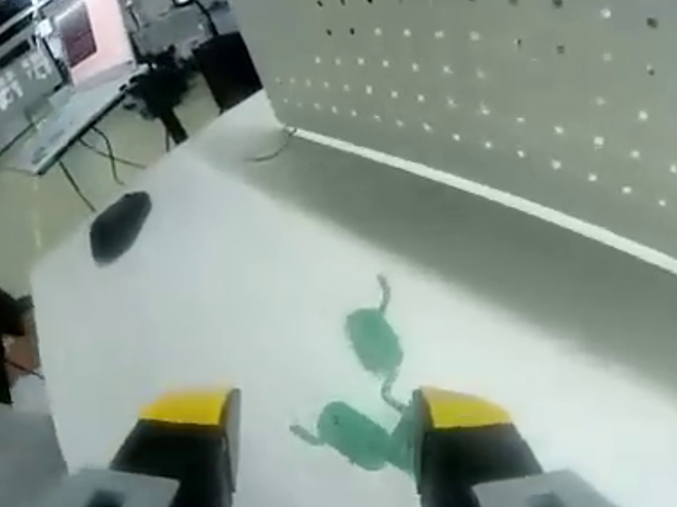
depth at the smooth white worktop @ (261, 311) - 0.264m.
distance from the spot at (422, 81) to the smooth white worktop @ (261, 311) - 0.197m.
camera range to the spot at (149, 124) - 3.198m.
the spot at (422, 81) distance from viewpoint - 0.237m.
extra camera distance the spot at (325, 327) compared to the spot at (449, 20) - 0.054m.
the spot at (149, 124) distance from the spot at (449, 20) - 3.732m.
